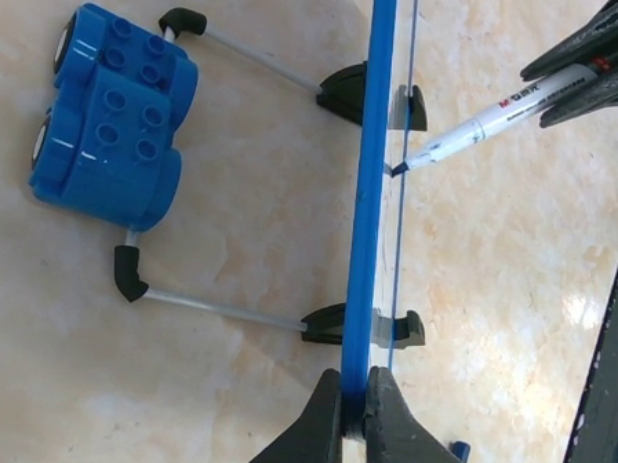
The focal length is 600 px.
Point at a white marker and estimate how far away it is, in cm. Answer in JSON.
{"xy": [552, 86], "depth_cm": 20.5}
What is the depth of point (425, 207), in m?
0.41
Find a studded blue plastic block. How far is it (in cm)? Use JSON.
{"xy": [105, 174], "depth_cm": 23.7}
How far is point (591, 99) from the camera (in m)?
0.20
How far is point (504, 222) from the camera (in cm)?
47.1
